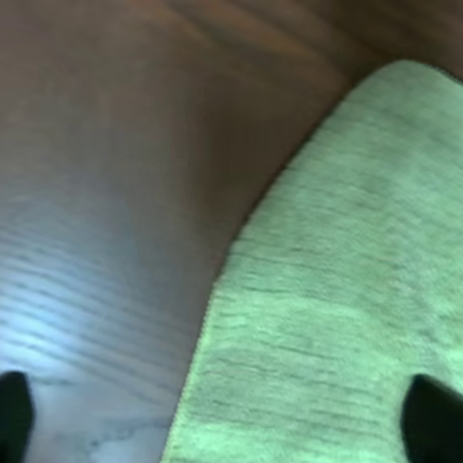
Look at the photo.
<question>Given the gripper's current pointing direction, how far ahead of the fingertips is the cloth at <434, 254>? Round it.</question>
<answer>about 5 inches</answer>
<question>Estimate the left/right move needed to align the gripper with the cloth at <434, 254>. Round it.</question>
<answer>right: 5 inches</answer>
